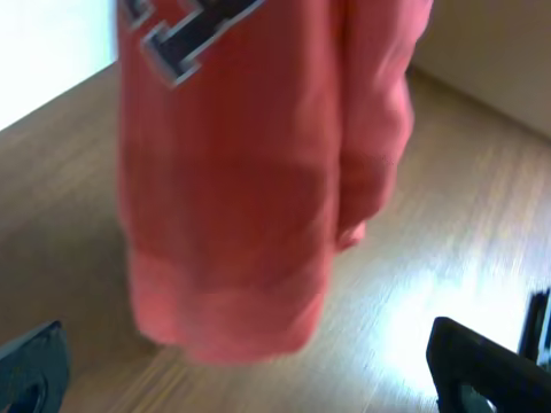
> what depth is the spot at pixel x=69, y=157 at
Roughly 50.3 cm.
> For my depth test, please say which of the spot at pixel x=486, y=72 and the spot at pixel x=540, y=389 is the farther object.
The spot at pixel x=486, y=72.
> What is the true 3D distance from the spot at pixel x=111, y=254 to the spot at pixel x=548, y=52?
Roughly 76.6 cm.
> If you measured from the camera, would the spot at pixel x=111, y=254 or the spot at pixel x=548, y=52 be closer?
The spot at pixel x=111, y=254.
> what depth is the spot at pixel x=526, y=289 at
Roughly 53.8 cm.
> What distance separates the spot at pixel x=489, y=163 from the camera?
Roughly 66.6 cm.
